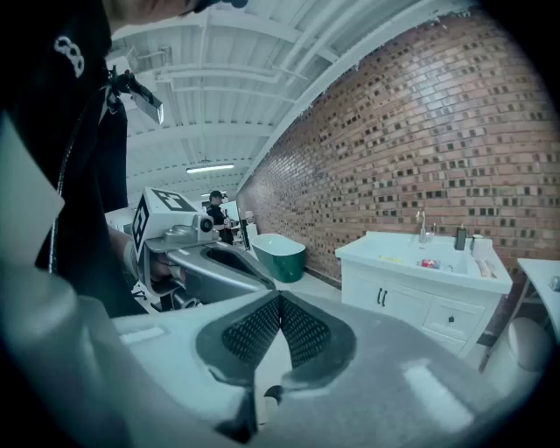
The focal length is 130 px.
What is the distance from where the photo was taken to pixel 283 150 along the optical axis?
2.097 m

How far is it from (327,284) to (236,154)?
3749 millimetres

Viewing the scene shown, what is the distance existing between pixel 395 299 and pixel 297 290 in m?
1.370

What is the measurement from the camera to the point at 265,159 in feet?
9.159

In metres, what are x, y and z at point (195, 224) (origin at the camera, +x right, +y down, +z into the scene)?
(-0.110, -0.002, 0.154)

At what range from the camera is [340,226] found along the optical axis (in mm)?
1430

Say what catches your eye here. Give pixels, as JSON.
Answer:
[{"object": "cabinet", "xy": [420, 293]}]

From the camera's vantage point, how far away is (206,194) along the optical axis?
17.970 ft

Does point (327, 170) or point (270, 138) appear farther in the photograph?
point (270, 138)

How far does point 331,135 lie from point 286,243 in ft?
5.833

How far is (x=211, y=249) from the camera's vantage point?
149mm

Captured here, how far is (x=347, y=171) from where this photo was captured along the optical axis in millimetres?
1196

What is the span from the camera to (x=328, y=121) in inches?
47.33

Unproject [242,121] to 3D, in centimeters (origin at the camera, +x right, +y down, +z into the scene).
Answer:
(-70.3, -194.8, 203.5)

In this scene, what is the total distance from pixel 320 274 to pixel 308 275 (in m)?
0.287

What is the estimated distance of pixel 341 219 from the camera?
1.399 metres

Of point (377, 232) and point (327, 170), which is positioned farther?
point (327, 170)

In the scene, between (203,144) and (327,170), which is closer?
(327,170)
